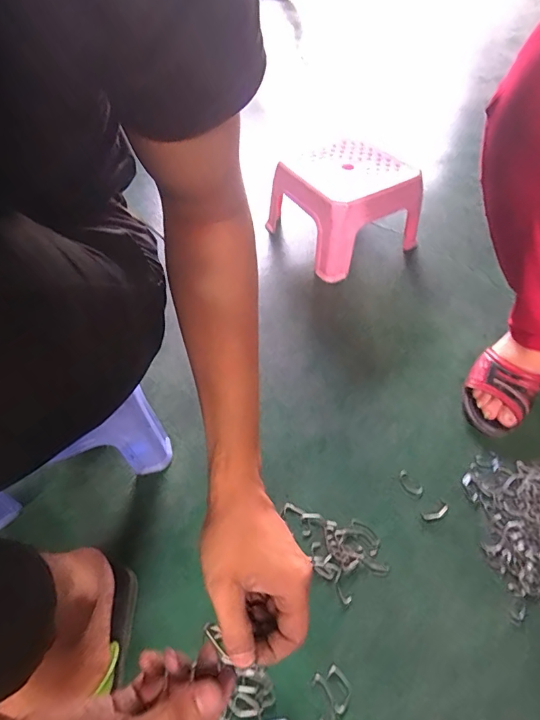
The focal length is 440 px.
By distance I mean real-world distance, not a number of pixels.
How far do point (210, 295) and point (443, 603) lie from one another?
1.364ft

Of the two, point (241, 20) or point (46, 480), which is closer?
point (241, 20)

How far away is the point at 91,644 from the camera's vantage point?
42.1 centimetres

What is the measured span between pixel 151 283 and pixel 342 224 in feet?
1.54

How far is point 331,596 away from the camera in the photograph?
1.602 feet

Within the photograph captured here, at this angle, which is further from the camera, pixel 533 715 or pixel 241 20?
pixel 533 715

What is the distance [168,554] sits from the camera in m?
0.53

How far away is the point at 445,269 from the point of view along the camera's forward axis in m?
0.86

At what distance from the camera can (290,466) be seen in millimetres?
585

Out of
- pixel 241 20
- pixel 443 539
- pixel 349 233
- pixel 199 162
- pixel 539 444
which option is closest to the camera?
pixel 241 20

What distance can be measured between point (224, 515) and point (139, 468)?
26.9 centimetres

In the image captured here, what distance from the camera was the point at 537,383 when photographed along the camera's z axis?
0.62 meters

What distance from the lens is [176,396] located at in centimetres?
67.8

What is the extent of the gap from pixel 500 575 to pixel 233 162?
52.1cm

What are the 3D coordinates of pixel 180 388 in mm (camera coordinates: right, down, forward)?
(-144, 45, 707)

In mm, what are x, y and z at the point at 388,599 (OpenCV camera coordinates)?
(132, 267, 489)

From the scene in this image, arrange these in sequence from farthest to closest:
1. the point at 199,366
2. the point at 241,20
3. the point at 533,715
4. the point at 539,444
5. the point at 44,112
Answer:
the point at 539,444 > the point at 533,715 > the point at 199,366 > the point at 44,112 > the point at 241,20

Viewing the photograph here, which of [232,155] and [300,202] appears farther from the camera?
[300,202]

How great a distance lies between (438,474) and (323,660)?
0.867 ft

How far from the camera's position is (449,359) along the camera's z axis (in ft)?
2.36

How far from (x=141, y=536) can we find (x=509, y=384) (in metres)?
0.54

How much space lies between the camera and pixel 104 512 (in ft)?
1.82

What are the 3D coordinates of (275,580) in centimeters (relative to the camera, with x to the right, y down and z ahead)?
(0.4, 15.9, 31.7)
